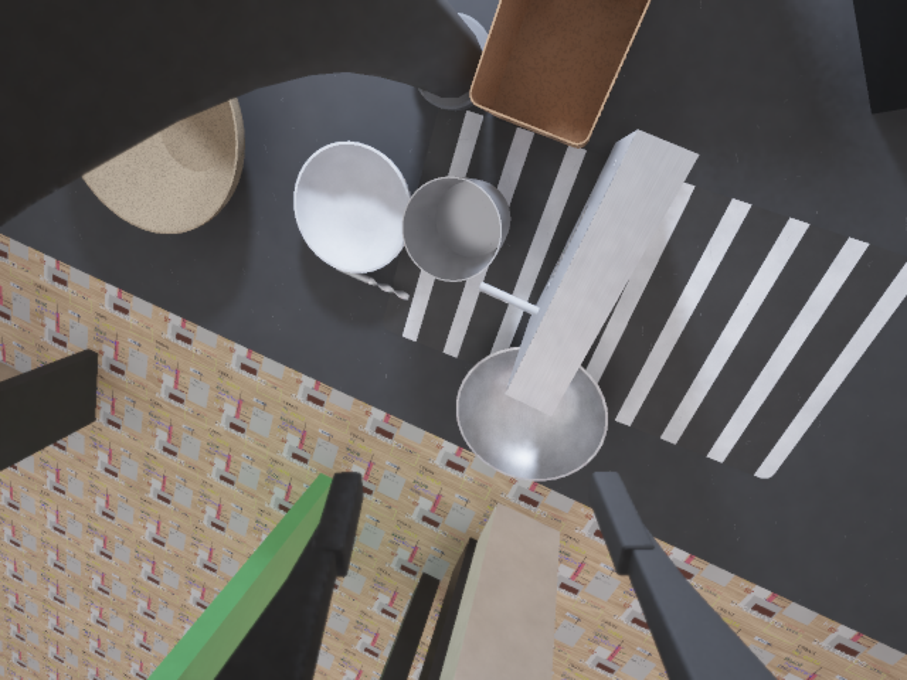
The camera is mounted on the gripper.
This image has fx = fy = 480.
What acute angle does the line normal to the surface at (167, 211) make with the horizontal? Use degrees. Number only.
41
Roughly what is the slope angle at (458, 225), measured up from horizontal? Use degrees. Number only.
0
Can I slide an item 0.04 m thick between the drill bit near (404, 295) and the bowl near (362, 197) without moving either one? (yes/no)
No.
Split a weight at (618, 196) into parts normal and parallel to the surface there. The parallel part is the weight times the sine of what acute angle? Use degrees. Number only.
0
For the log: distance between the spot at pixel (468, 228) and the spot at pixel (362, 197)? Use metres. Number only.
0.14
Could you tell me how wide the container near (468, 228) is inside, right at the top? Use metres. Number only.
0.10
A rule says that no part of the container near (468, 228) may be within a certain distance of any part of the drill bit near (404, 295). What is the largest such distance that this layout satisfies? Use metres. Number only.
0.08
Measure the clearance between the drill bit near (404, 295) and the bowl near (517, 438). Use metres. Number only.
0.13
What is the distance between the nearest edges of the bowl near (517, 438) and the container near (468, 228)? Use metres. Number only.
0.10
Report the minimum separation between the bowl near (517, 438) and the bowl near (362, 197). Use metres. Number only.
0.16
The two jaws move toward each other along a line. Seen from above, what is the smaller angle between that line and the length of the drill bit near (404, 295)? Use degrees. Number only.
20
